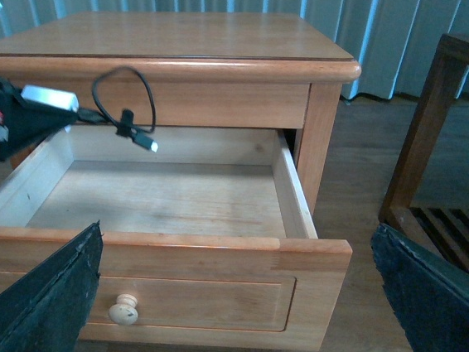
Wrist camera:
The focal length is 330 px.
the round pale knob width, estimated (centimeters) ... 2.2
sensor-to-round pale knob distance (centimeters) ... 27.7
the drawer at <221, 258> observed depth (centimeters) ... 26.2
